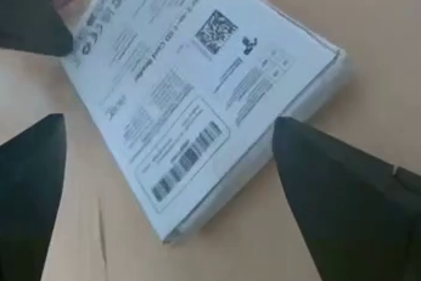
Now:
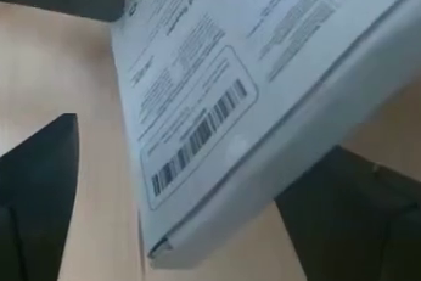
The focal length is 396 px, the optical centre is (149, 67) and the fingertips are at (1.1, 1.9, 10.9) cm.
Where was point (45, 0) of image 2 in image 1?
[3, 40]
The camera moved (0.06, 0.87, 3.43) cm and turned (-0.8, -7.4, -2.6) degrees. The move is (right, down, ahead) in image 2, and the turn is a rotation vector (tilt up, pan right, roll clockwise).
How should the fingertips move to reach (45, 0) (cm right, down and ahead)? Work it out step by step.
Same point in image 1: (3, 40)
Lens distortion: small
With the camera's turn undone = (3, 40) rotated by (0.8, 7.4, 2.6) degrees = (60, 30)
Disparity in y = 30 - 0 = 30 px
Pixels from centre = 30 - 67 = -37 px
Depth = (focal length * move down - pixels from centre * move ahead) / disparity = (396 * 0.87 - (-37) * 3.43) / 30 = (344.52 - (-126.91)) / 30 = 471.43 / 30 = 15.7 cm
Right of the camera = (x - centre x) * depth / focal length = (45 - 149) * 15.7 / 396 = -4.1 cm
Down from the camera = (y - centre y) * depth / focal length = (0 - 67) * 15.7 / 396 = -2.7 cm
Offset = (right, down, depth) - fingertips = (-4.1, -2.7, 15.7) - (1.1, 1.9, 10.9) = (-5.2, -4.6, 4.8) cm
Between the fingers? no
